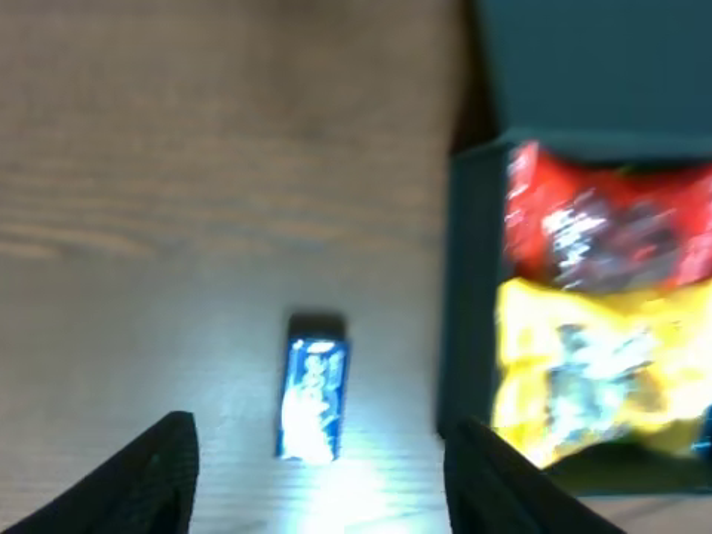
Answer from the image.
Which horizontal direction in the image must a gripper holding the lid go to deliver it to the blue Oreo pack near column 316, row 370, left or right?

left

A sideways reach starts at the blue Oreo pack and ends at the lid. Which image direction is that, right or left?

right

